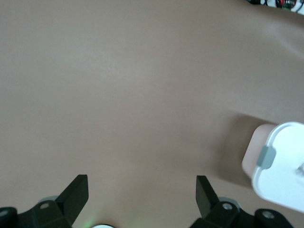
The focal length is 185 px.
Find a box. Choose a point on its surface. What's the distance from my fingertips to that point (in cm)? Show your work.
Where the fingertips would meet: pixel (142, 185), depth: about 16.4 cm
Box: pixel (285, 161), depth: about 52.0 cm
Forward = object depth - fingertip depth = 52.0 - 16.4 = 35.6 cm
Right of the fingertips: about 38.6 cm
Down from the fingertips: about 6.7 cm
Distance = sqrt(forward^2 + right^2 + down^2) = sqrt(35.6^2 + 38.6^2 + 6.7^2) = 52.9 cm
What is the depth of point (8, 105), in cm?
67.9
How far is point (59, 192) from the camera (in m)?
0.71
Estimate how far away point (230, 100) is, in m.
0.66
